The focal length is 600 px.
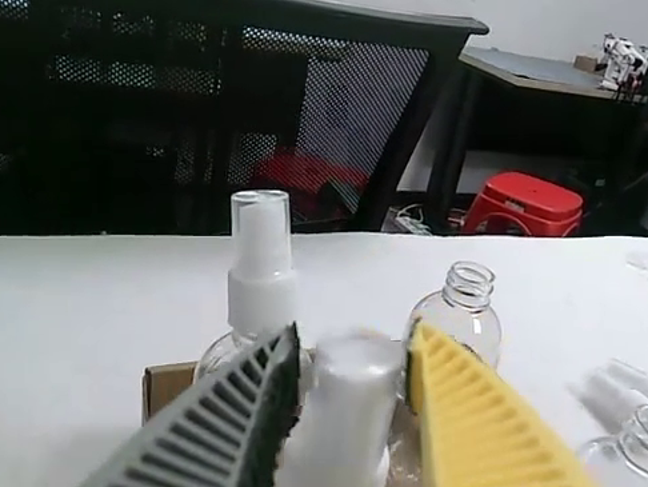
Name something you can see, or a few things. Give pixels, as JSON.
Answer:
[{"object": "topped bottle", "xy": [342, 415]}]

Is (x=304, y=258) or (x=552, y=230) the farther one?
(x=552, y=230)

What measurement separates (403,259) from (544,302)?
0.110 metres

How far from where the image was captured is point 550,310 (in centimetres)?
44.5

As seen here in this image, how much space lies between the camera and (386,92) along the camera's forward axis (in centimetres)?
55.5

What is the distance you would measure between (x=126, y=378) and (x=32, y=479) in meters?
0.064

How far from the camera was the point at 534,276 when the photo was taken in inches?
18.89

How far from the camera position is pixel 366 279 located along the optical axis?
42.1 centimetres

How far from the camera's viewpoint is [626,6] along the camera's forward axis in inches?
82.34

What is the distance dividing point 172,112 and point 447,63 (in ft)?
0.818

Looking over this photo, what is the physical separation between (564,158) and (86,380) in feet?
6.445

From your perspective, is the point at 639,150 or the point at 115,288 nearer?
the point at 115,288

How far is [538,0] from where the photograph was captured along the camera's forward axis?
2.004m

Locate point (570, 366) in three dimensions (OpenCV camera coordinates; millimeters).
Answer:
(160, 79, 394)

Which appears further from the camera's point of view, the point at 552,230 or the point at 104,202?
the point at 552,230

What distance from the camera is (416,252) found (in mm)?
469

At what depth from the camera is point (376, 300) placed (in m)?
0.404

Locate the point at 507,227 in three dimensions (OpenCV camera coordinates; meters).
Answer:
(0.482, -0.042, 1.573)
